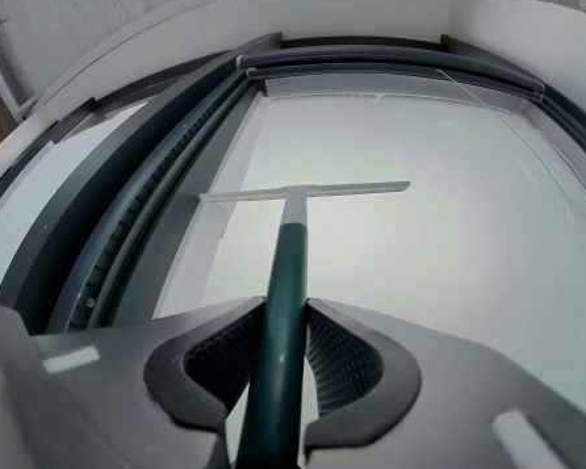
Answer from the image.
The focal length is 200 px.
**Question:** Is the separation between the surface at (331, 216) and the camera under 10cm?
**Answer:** No

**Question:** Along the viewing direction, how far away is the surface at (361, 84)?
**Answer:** 0.362m

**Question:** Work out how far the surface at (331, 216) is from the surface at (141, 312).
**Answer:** 0.213m

